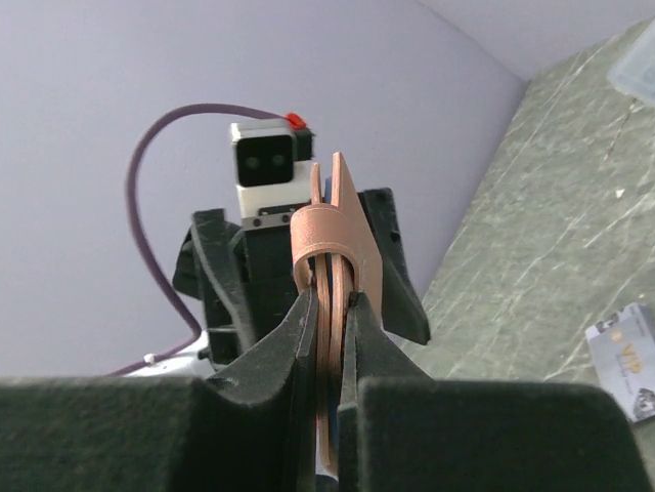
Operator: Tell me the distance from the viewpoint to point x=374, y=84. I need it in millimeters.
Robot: It's roughly 772 millimeters from the lens.
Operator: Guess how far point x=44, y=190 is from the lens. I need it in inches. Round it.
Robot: Roughly 27 inches from the viewpoint.
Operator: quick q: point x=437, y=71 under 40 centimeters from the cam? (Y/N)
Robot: N.
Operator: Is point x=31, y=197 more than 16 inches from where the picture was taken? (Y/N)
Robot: Y.
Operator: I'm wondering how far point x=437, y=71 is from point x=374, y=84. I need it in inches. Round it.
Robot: Looks like 5 inches.
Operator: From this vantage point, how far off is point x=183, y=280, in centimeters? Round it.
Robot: Point x=183, y=280 sits about 38 centimeters away.
